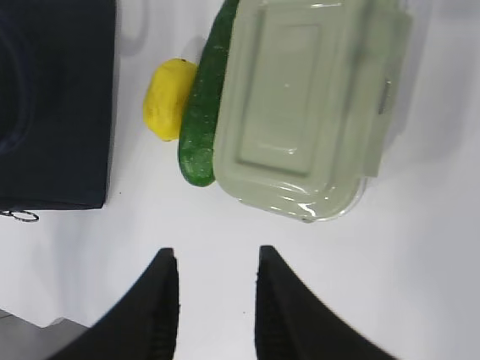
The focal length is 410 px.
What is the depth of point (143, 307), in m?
0.085
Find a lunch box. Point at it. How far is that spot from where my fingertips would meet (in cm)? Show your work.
Where the fingertips would meet: at (213, 275), depth: about 12.1 cm
Lunch box: at (305, 102), depth: about 23.0 cm
Ahead = object depth - fingertip depth = 23.0 - 12.1 = 10.9 cm
Right of the fingertips: about 4.9 cm
Down from the fingertips: about -7.3 cm
Total distance = sqrt(ahead^2 + right^2 + down^2) = sqrt(10.9^2 + 4.9^2 + (-7.3)^2) = 14.0 cm
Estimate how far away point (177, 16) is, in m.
0.379
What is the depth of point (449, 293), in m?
0.241
